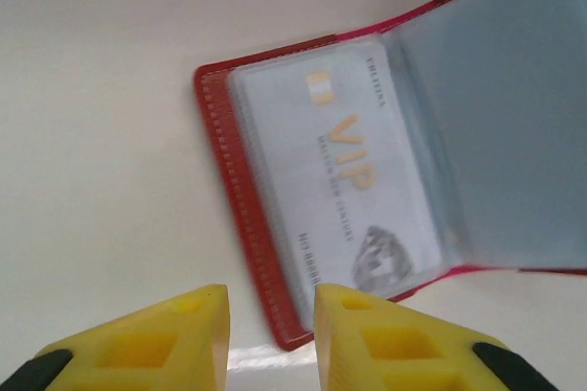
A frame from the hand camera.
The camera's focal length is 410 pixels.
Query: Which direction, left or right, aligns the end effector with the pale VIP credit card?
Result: right
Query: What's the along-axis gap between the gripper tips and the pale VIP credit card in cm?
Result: ~7.0 centimetres
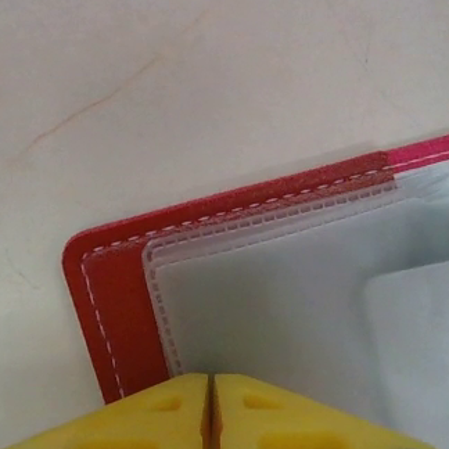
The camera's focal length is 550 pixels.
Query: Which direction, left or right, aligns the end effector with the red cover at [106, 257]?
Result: left
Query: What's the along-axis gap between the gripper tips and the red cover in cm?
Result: ~0.9 centimetres
